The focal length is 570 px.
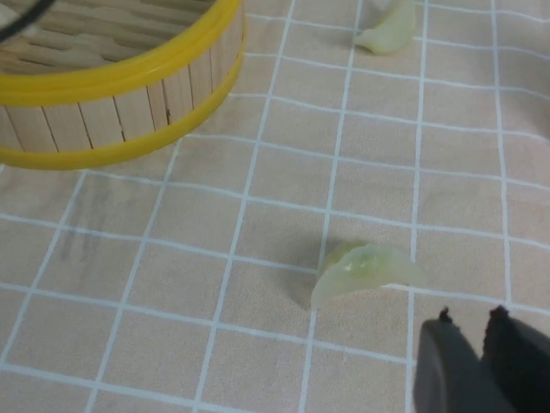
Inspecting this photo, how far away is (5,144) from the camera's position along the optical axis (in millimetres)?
326

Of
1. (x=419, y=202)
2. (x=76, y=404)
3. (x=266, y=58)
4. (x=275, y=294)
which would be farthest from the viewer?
(x=266, y=58)

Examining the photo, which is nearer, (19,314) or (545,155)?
(19,314)

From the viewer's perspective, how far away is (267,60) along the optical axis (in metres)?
0.406

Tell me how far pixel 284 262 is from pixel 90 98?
5.35 inches

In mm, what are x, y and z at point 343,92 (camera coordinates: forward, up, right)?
(391, 76, 46)

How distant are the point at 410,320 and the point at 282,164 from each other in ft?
0.392

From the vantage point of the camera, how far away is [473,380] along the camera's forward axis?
9.0 cm

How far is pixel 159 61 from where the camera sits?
30.8 cm

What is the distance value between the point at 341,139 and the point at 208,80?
0.298ft

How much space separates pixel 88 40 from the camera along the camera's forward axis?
0.358 metres

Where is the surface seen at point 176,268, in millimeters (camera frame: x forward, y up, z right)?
(309, -34, -53)

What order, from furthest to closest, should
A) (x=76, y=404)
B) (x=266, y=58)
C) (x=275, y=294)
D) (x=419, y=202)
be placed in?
1. (x=266, y=58)
2. (x=419, y=202)
3. (x=275, y=294)
4. (x=76, y=404)

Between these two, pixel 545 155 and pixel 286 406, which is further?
pixel 545 155

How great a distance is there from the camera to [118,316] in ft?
0.956

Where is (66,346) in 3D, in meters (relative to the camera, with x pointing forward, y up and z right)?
(0.281, -0.070, -0.104)

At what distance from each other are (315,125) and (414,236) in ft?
0.319

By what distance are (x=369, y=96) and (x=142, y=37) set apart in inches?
5.98

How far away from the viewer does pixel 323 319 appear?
0.297 metres

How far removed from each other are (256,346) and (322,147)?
137 millimetres

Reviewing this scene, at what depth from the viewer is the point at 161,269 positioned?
1.009 feet

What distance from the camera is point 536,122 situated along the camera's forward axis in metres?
0.383

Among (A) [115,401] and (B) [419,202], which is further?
(B) [419,202]
